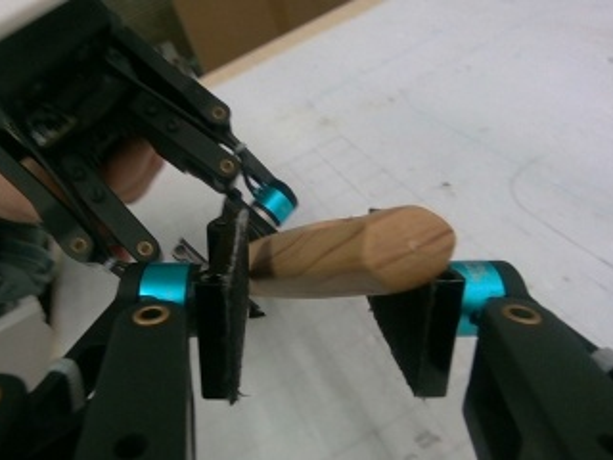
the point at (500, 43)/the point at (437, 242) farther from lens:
the point at (500, 43)
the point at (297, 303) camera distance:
8.8 in
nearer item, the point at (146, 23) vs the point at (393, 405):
the point at (393, 405)
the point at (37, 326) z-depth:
47.4 in
